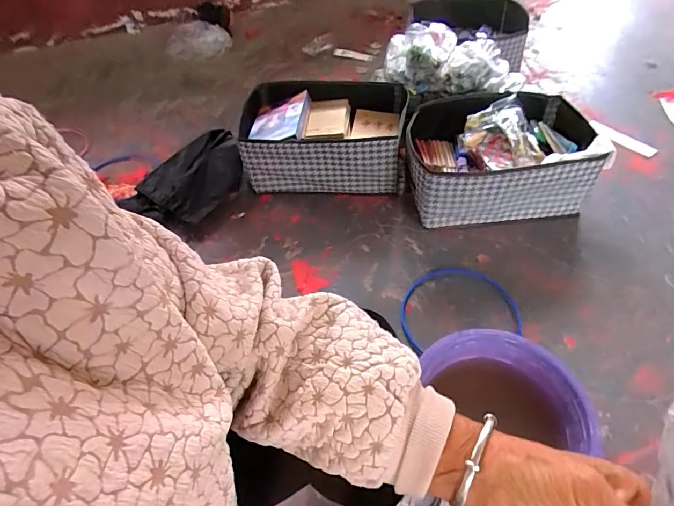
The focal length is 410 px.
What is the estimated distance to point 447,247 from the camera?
105.3cm

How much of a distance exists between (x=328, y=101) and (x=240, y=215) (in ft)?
1.45

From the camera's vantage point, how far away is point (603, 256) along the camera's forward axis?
3.380 ft

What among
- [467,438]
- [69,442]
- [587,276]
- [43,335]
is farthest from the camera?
[587,276]

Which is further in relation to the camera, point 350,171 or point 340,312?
point 350,171

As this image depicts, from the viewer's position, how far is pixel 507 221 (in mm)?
1097

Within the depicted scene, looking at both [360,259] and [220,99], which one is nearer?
[360,259]

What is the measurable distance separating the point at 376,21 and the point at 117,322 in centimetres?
246.8

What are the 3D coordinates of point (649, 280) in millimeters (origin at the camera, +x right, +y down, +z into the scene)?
(724, 63, 953)

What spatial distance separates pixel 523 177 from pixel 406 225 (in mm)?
301

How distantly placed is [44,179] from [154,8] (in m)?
2.06

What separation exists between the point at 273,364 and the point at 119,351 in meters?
0.12

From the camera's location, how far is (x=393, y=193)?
117.2 cm

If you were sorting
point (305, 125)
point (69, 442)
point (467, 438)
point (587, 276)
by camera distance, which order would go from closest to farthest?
point (69, 442), point (467, 438), point (587, 276), point (305, 125)

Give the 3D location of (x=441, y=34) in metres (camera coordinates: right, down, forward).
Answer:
(0.335, -0.700, 1.321)

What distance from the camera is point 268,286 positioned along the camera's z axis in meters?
0.31

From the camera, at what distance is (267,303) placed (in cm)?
30.0

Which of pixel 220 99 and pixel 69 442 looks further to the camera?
pixel 220 99

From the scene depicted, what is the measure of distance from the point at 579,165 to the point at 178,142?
4.496ft

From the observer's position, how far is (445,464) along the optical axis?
10.29 inches

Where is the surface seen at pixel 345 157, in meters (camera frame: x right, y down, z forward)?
(0.023, -0.246, 1.062)

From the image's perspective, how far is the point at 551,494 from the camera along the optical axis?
223 millimetres

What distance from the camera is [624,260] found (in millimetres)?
1011
